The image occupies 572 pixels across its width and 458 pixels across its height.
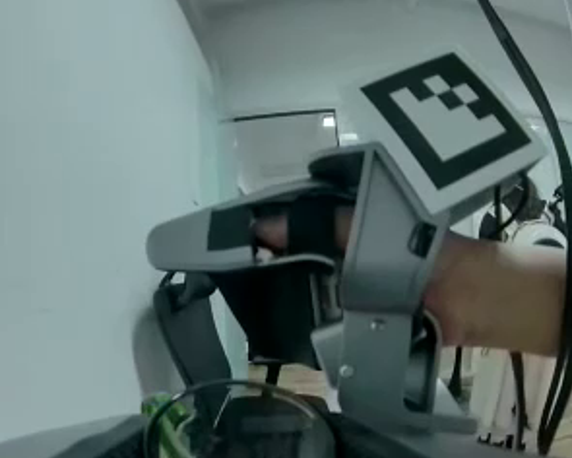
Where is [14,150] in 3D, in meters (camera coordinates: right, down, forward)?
(-0.497, -0.170, 0.407)

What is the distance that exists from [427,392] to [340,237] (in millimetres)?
74

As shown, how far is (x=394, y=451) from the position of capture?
71 mm

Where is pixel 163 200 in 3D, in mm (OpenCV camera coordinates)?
(-493, -125, 1128)

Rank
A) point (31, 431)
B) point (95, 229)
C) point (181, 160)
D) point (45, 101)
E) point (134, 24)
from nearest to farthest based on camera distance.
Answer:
point (31, 431), point (45, 101), point (95, 229), point (134, 24), point (181, 160)

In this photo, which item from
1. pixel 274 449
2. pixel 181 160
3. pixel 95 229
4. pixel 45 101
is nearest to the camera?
pixel 274 449

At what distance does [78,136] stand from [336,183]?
0.763 meters

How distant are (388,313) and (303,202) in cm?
5.6

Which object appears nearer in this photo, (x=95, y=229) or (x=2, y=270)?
(x=2, y=270)

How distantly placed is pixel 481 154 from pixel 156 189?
3.724ft

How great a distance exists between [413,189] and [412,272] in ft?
0.090

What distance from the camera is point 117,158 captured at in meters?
0.806

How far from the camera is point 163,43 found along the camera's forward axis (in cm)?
136.6

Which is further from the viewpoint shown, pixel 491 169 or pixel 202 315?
pixel 202 315

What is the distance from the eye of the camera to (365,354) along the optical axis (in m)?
0.105

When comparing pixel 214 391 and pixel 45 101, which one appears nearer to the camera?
pixel 214 391

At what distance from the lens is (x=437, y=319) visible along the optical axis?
114mm

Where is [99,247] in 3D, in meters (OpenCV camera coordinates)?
(-0.480, 0.037, 0.661)

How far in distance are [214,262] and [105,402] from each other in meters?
0.707

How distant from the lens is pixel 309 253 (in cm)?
12.2

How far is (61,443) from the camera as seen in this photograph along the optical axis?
5.4cm

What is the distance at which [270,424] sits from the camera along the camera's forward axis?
3.71 inches

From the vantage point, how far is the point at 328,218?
12.3 centimetres
